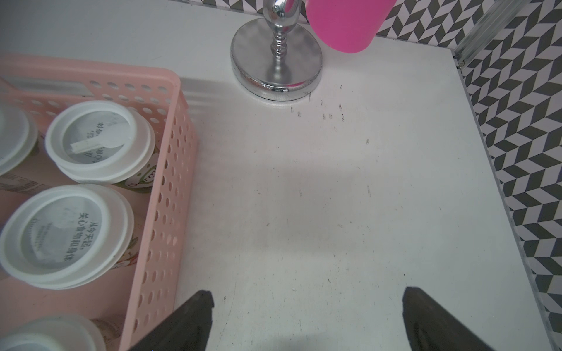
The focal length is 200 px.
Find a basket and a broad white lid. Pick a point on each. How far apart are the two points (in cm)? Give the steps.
Basket: at (110, 79), depth ≈ 18.4 cm
Broad white lid: at (102, 166), depth ≈ 15.8 cm
Offset across the image ≈ 8.0 cm
Depth offset = 18.4 - 15.8 = 2.6 cm
Distance = sqrt(offset across the image^2 + depth offset^2) = sqrt(8.0^2 + 2.6^2) = 8.4 cm
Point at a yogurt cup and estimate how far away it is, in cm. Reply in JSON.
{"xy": [71, 234], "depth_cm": 15.0}
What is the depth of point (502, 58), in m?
0.408
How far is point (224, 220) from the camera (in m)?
0.236
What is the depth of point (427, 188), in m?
0.304
